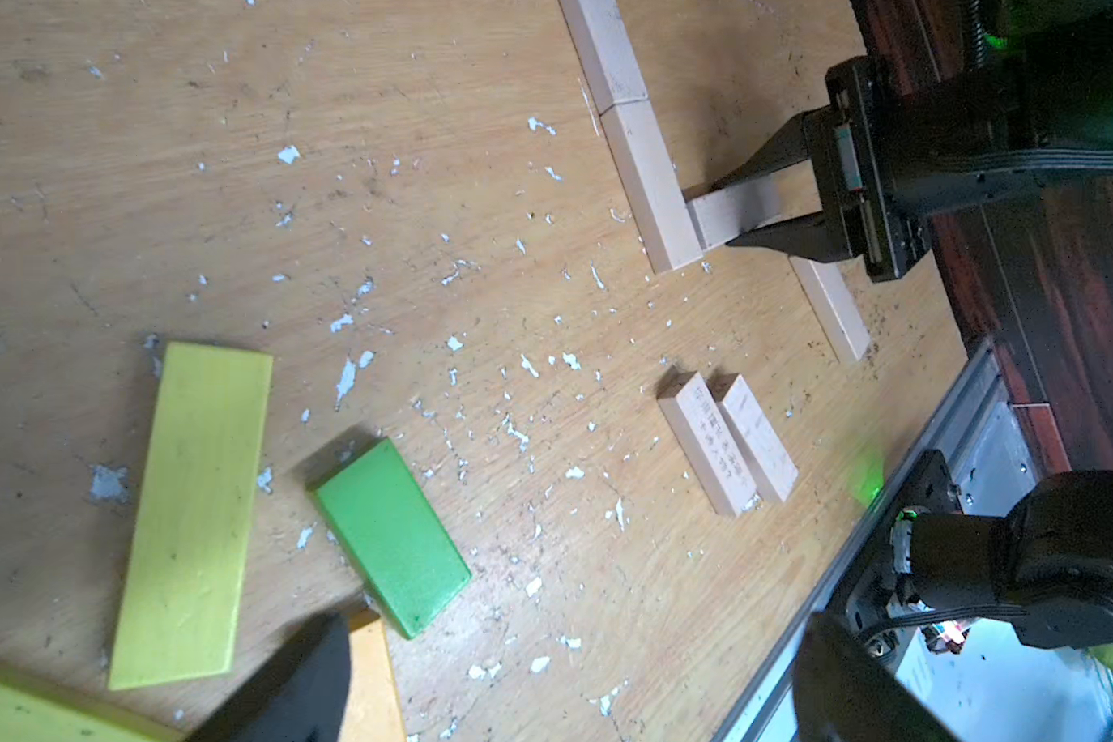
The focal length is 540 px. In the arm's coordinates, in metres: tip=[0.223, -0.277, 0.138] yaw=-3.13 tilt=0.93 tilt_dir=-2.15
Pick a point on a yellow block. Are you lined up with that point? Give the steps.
Yellow block: at (176, 628)
Going straight down, the gripper lands at: (357, 566)
Offset right in the picture ≈ -0.049 m
Offset up in the picture ≈ -0.011 m
Picture right, in the arm's axes = (cos(yaw), sin(yaw)) = (cos(-3.13), sin(-3.13)) = (-1.000, -0.012)
Picture up, in the arm's axes = (-sin(yaw), cos(yaw)) = (0.012, -1.000)
Move = offset right * picture right + offset up * picture up = -0.049 * (-1.000, -0.012) + (-0.011) * (0.012, -1.000) = (0.049, 0.012) m
Target = tip + move = (0.223, -0.277) + (0.049, 0.012) = (0.272, -0.265) m
Distance to move = sqrt(0.049^2 + 0.012^2) = 0.050 m
Lined up (within 0.02 m)? 0.050 >= 0.02, so no
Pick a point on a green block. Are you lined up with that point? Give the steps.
Green block: at (381, 517)
Going straight down, the gripper lands at: (357, 566)
Offset right in the picture ≈ 0.006 m
Offset up in the picture ≈ 0.015 m
Picture right, in the arm's axes = (cos(yaw), sin(yaw)) = (cos(-3.13), sin(-3.13)) = (-1.000, -0.012)
Picture up, in the arm's axes = (-sin(yaw), cos(yaw)) = (0.012, -1.000)
Move = offset right * picture right + offset up * picture up = 0.006 * (-1.000, -0.012) + 0.015 * (0.012, -1.000) = (-0.006, -0.015) m
Target = tip + move = (0.223, -0.277) + (-0.006, -0.015) = (0.217, -0.292) m
Distance to move = sqrt((-0.006)^2 + (-0.015)^2) = 0.016 m
Lined up (within 0.02 m)? 0.016 < 0.02, so yes
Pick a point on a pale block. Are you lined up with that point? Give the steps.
Pale block: at (700, 429)
Going straight down, the gripper lands at: (357, 566)
Offset right in the picture ≈ 0.175 m
Offset up in the picture ≈ 0.051 m
Picture right, in the arm's axes = (cos(yaw), sin(yaw)) = (cos(-3.13), sin(-3.13)) = (-1.000, -0.012)
Picture up, in the arm's axes = (-sin(yaw), cos(yaw)) = (0.012, -1.000)
Move = offset right * picture right + offset up * picture up = 0.175 * (-1.000, -0.012) + 0.051 * (0.012, -1.000) = (-0.174, -0.053) m
Target = tip + move = (0.223, -0.277) + (-0.174, -0.053) = (0.049, -0.330) m
Distance to move = sqrt((-0.174)^2 + (-0.053)^2) = 0.182 m
Lined up (within 0.02 m)? 0.182 >= 0.02, so no
